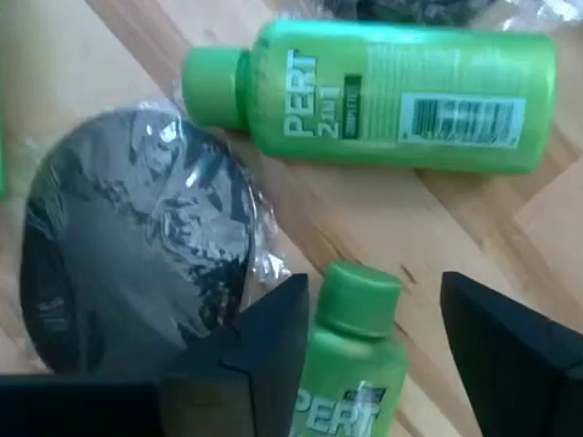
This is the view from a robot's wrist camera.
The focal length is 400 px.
Panning which way, right or left, would carry the larger green bottle at pixel (386,90) out of view before it ever reaches the centre?
Left.
If the image centre were the origin and the x-axis pointed left, would the larger green bottle at pixel (386,90)'s x value be negative or positive?
Negative.
